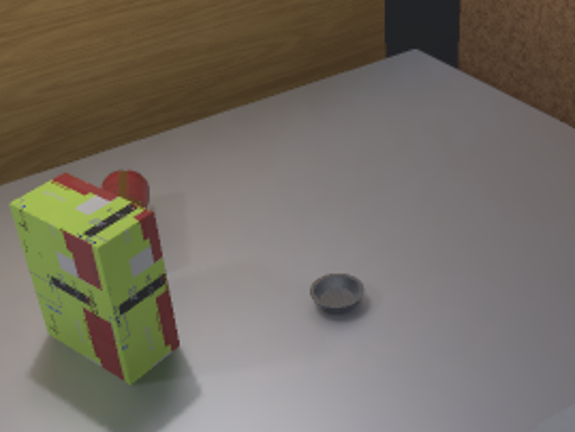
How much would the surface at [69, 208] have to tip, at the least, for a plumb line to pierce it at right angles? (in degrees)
0°
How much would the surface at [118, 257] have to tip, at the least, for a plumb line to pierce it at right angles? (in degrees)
90°
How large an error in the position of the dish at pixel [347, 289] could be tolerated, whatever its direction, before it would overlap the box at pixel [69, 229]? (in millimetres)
127 mm
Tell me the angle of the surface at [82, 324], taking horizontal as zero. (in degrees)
90°
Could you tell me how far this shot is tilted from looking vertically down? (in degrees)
56°
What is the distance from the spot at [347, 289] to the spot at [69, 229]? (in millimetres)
274 mm
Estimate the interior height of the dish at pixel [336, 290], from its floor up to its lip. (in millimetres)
11 mm
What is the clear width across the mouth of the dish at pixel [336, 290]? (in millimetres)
43 mm
